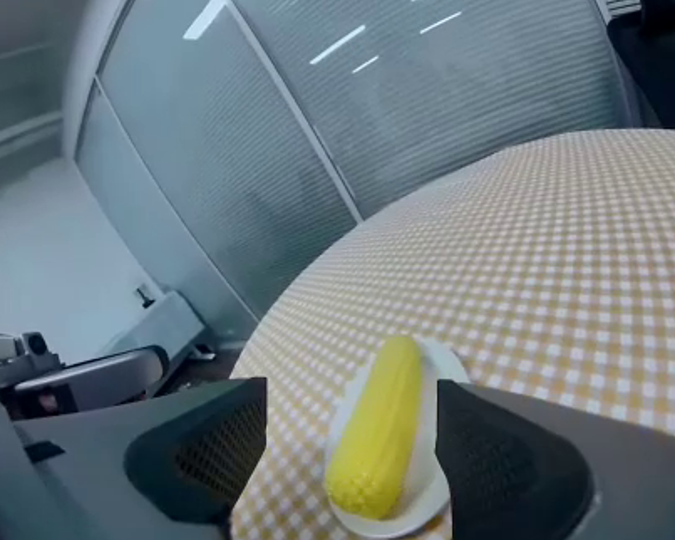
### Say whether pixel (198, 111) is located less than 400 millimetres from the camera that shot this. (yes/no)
no

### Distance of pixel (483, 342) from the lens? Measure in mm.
around 218 millimetres

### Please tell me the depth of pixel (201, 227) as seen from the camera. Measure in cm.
around 141.9 centimetres

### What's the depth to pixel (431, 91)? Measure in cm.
around 66.9 centimetres

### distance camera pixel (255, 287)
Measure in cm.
around 155.3 centimetres

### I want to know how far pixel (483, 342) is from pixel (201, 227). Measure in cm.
around 157.0 centimetres

